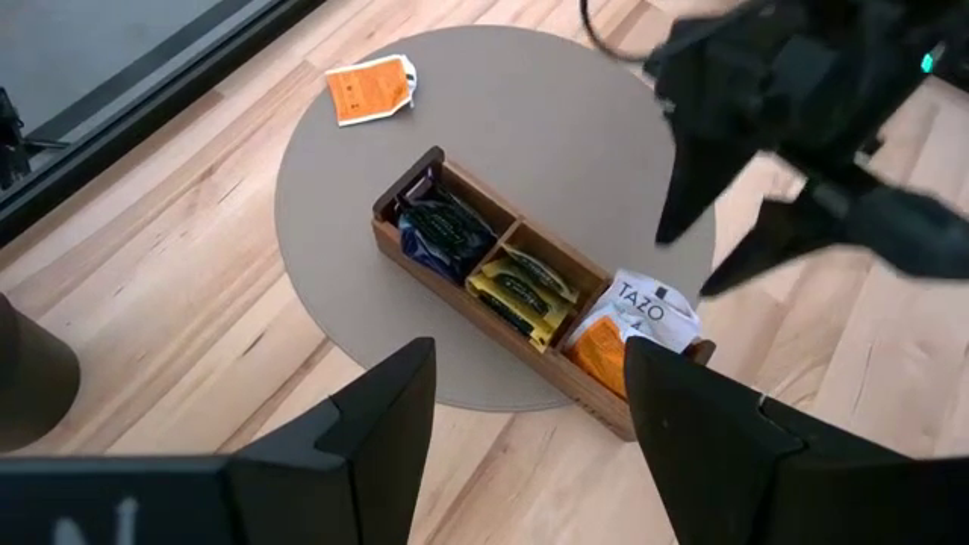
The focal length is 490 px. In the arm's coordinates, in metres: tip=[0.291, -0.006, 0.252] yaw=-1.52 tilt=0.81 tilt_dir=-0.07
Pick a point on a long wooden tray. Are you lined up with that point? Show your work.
Long wooden tray: pixel (453, 295)
Where the gripper would land if it went straight down: (457, 464)
Error right in the picture: about -0.008 m
Error up in the picture: about 0.109 m
Picture right, in the arm's axes = (cos(yaw), sin(yaw)) = (cos(-1.52), sin(-1.52)) = (0.051, -0.999)
Picture up, in the arm's axes = (-sin(yaw), cos(yaw)) = (0.999, 0.051)
Move = error right * picture right + error up * picture up = -0.008 * (0.051, -0.999) + 0.109 * (0.999, 0.051) = (0.108, 0.014) m
New position = tip + move = (0.291, -0.006) + (0.108, 0.014) = (0.399, 0.008) m
Length of the move = sqrt(0.108^2 + 0.014^2) = 0.109 m
Lined up (within 0.02 m)? 0.109 >= 0.02, so no
